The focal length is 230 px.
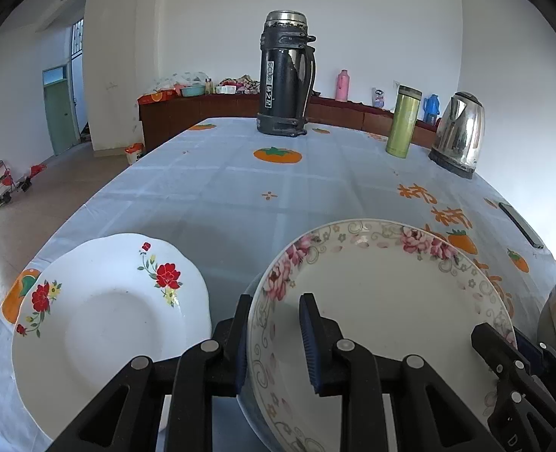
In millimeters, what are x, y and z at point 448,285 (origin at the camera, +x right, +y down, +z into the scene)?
(129, 42, 137)

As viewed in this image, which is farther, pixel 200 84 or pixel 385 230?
pixel 200 84

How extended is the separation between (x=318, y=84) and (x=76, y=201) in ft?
9.357

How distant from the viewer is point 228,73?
2.181m

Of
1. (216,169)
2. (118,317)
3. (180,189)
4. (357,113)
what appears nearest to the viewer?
(118,317)

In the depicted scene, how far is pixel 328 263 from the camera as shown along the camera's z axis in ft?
0.495

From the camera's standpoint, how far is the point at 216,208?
0.264 meters

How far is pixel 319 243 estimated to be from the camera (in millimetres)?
150

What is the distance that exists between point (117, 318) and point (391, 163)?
1.745 ft

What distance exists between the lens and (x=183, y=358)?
6.3cm

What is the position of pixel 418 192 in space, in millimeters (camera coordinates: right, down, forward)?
(243, -60, 349)

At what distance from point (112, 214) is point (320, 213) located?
0.264 metres

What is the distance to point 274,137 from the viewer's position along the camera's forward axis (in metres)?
0.527

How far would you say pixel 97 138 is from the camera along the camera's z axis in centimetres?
271.2

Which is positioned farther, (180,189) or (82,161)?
(82,161)

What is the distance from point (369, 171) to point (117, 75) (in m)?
3.529

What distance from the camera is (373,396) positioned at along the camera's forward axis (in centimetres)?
4.7

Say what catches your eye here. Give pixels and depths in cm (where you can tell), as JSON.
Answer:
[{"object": "green door", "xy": [59, 120]}, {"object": "brown tiled floor", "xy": [18, 222]}, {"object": "long dark wooden sideboard", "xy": [196, 112], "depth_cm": 207.0}]
